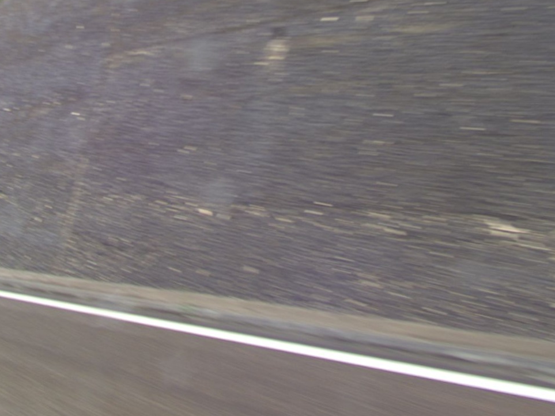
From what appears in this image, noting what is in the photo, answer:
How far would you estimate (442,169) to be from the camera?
7.28m

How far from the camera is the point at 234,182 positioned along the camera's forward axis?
29.0ft

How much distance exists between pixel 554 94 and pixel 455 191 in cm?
139

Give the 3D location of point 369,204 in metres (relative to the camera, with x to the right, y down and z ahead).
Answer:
(1.13, -0.04, 7.71)

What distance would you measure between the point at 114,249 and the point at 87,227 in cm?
95

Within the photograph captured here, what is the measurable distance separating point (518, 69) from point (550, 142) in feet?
3.08

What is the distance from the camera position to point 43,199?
37.5 ft

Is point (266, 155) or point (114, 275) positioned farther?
point (114, 275)

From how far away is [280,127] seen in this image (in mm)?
8676

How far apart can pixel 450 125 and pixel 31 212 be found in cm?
831

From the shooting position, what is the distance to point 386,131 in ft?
25.7

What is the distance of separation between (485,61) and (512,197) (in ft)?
5.42

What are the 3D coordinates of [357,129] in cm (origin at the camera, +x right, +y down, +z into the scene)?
(102, -102, 802)

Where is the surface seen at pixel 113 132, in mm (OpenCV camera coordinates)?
(-3095, -1399, 10583)

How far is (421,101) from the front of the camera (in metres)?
7.69

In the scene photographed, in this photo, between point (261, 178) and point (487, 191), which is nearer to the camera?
point (487, 191)

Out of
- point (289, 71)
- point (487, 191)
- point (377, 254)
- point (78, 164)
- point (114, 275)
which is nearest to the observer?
point (487, 191)

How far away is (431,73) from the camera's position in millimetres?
7756

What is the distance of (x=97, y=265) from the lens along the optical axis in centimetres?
994

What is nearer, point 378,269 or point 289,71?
point 378,269

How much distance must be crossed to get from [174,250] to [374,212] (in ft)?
10.7

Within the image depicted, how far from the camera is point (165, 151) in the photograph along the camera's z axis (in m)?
9.85

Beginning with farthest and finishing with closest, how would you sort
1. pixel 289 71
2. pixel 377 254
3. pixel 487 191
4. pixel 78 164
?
pixel 78 164 > pixel 289 71 > pixel 377 254 > pixel 487 191
